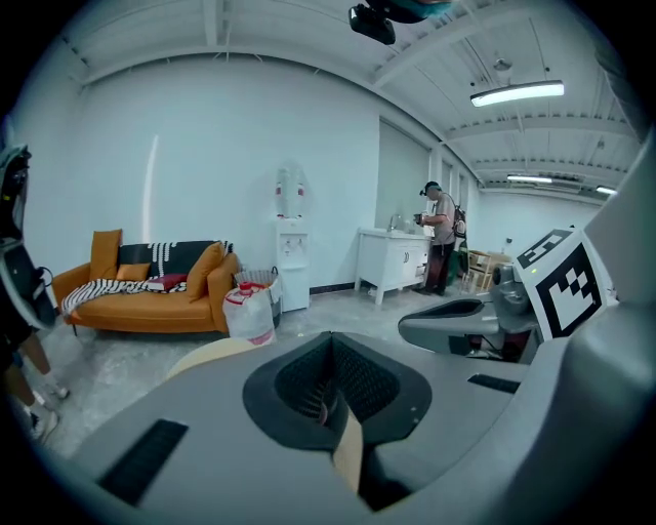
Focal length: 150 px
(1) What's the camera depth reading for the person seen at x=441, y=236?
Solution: 1.8 metres
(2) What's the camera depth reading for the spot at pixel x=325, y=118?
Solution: 1.4 metres
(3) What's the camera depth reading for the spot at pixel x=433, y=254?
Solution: 2.0 metres
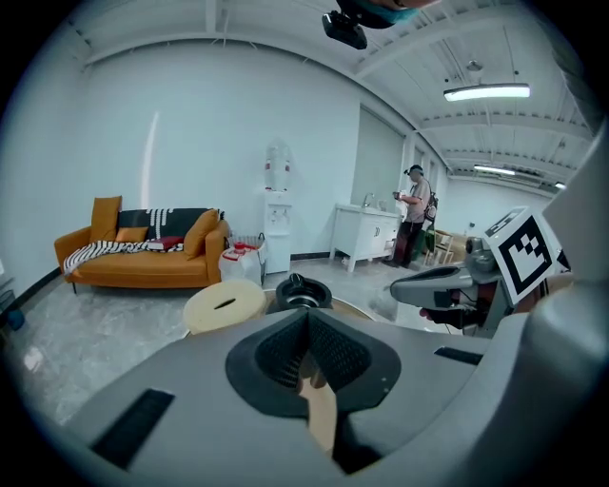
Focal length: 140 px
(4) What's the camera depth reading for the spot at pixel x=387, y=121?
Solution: 2.1 metres
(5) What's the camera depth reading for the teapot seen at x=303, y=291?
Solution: 0.3 metres
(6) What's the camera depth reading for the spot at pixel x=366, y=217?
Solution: 1.6 metres
